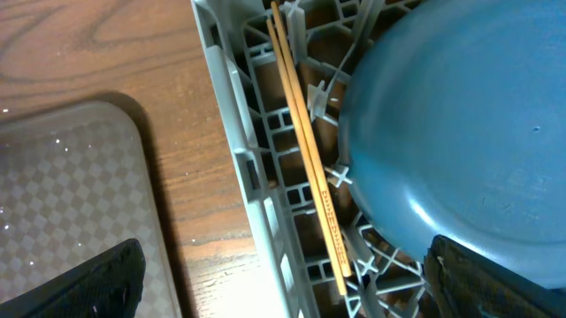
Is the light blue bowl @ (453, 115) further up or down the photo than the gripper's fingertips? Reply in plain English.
In the photo, the light blue bowl @ (453, 115) appears further up.
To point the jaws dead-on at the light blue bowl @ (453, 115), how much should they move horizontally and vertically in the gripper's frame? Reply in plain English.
To center the light blue bowl @ (453, 115) on the tool axis, the gripper moves 9.4 cm right and 2.8 cm up.
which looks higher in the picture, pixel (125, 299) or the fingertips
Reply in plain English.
In the picture, the fingertips appear higher than pixel (125, 299).
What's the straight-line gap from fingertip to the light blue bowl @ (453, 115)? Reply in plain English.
Straight-line range from the fingertips to the light blue bowl @ (453, 115): 12.7 cm.
